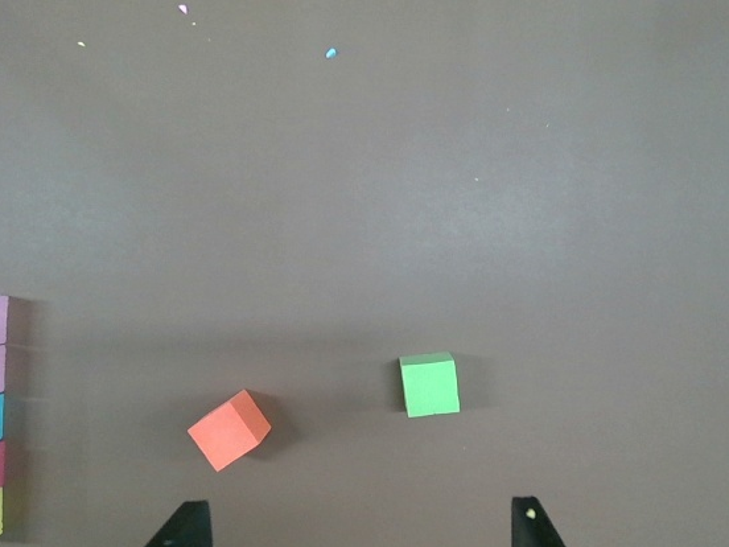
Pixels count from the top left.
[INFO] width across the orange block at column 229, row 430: 81 millimetres
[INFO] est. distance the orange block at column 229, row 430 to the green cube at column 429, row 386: 234 millimetres
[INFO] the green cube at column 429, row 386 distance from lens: 566 millimetres
